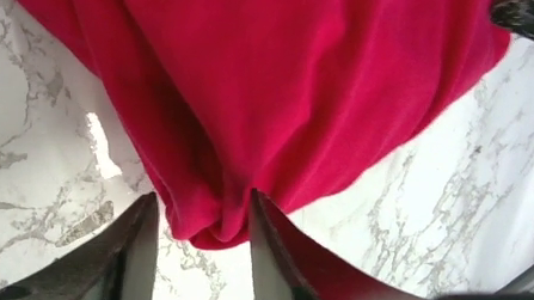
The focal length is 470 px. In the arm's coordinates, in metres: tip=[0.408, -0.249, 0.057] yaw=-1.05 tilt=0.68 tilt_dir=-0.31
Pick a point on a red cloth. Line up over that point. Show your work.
Red cloth: at (277, 17)
Where the gripper would land: (184, 188)
Offset right in the picture ≈ 0.029 m
Offset up in the picture ≈ 0.055 m
Picture right, in the arm's axes = (cos(yaw), sin(yaw)) = (cos(-1.05), sin(-1.05)) = (0.498, -0.867)
Picture up, in the arm's axes = (-sin(yaw), cos(yaw)) = (0.867, 0.498)
Move = offset right × picture right + offset up × picture up = 0.029 × (0.498, -0.867) + 0.055 × (0.867, 0.498) = (0.062, 0.002) m
New position = tip + move = (0.408, -0.249) + (0.062, 0.002) = (0.470, -0.247) m
Distance to move = √(0.062² + 0.002²) = 0.062 m
Lined up already (within 0.02 m)? 0.062 ≥ 0.02, so no
